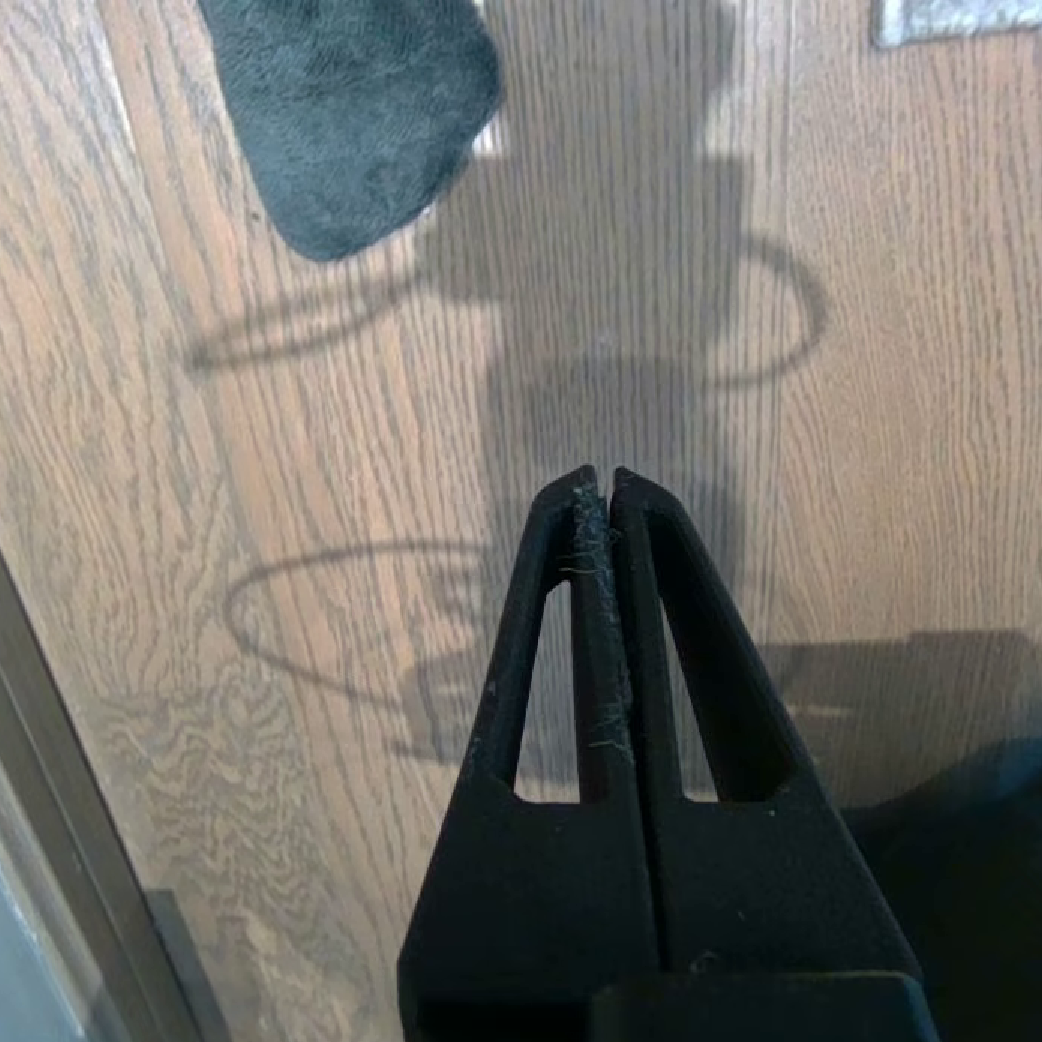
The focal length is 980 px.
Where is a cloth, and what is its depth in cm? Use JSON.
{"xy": [351, 114], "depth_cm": 34.1}
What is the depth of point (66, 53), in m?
0.360
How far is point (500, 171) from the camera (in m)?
0.384
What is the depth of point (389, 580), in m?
0.476
